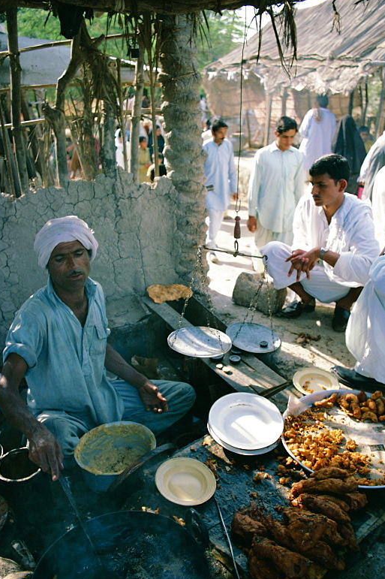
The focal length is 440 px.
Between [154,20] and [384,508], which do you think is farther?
[154,20]

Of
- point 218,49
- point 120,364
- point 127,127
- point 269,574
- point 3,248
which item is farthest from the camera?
point 218,49

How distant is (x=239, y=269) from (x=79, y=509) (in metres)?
5.15

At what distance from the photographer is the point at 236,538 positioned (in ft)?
7.48

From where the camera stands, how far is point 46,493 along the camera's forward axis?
116 inches

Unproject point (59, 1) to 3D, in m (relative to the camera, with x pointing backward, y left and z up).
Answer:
(-3.22, 0.92, 2.00)

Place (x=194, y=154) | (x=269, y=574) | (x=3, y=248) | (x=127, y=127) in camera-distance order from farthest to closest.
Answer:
(x=127, y=127)
(x=194, y=154)
(x=3, y=248)
(x=269, y=574)

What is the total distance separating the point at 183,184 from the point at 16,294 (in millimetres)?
2201

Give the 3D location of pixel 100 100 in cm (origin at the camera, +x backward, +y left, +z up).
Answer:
(-463, 93, 192)

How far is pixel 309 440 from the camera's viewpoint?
2.92 metres

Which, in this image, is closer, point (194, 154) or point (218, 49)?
point (194, 154)

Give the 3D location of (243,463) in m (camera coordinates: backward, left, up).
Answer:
(-2.86, -0.35, -1.18)

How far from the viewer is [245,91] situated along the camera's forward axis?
21.5m

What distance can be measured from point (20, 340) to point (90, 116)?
2.74 metres

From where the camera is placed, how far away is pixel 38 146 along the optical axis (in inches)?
246

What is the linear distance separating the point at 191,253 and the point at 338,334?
2.00 metres

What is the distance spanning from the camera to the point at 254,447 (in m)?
2.82

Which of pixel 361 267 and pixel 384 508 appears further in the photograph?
pixel 361 267

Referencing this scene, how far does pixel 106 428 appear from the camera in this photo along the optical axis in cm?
303

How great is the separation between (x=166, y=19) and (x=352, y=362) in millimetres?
3913

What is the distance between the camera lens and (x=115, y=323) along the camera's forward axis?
473 cm

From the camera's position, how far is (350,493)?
244cm

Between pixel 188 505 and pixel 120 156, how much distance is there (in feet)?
34.8
